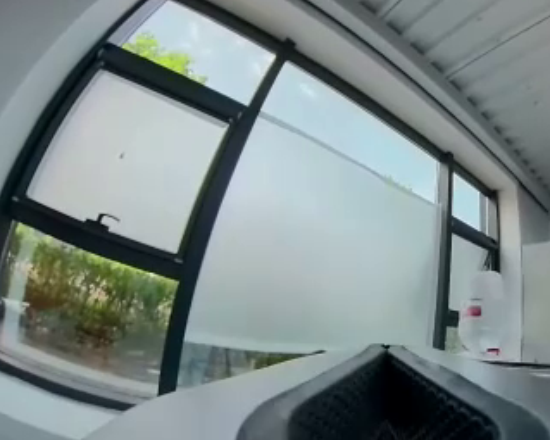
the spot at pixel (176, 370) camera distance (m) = 1.10
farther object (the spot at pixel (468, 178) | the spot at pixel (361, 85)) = spot at pixel (468, 178)
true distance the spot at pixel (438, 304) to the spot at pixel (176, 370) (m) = 1.75
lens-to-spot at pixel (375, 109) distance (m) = 1.87
